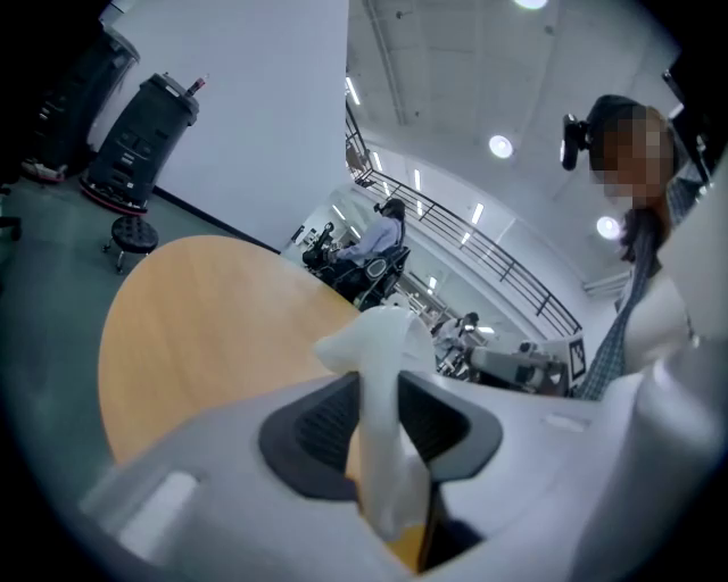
**Work out how far the spot at (280, 197) is from the camera's viewpoint.**
Around 2.08 meters.

**Depth to the spot at (458, 150), please.**
Around 3.41 meters.

**The spot at (272, 258) and the spot at (303, 166): which one is nearer to the camera?**
The spot at (272, 258).

**How much more distant than the spot at (298, 144) is the spot at (304, 175)?**
Around 0.41 meters.

**Quick sanity check: the spot at (331, 132) more than 4 meters out from the camera?**
No.

